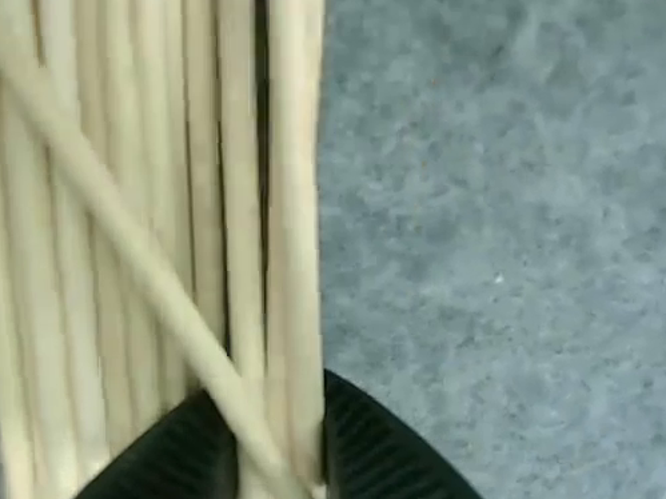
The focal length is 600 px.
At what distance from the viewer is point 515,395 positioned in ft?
0.467

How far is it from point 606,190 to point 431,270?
4.4 cm

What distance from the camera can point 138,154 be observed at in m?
0.113

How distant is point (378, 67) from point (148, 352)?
0.250 feet

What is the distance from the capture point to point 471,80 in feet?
0.433

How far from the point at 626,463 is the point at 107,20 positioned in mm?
152

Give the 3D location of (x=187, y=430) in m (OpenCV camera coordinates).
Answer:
(-0.026, 0.032, 0.107)

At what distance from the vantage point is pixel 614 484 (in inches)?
5.84

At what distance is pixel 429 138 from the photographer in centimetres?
13.2

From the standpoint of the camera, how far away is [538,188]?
0.137m

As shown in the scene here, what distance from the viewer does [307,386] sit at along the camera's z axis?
4.60 inches

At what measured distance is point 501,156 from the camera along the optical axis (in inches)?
5.31

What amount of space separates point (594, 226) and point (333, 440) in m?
0.079

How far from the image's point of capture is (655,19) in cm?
13.5

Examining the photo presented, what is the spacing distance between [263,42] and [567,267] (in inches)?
3.31

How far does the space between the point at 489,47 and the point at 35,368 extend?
0.376ft

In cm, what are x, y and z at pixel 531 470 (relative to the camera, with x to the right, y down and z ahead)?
(4.8, 5.4, 14.5)

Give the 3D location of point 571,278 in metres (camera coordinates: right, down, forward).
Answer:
(0.056, 0.007, 0.141)
